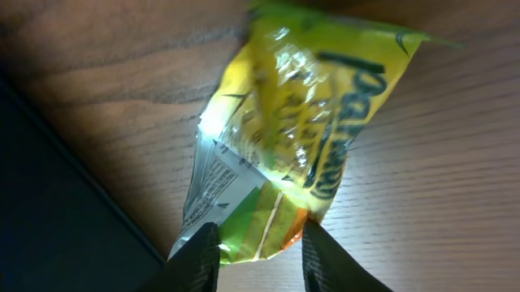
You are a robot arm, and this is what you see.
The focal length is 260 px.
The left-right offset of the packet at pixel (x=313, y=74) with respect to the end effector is 1.6 centimeters right.
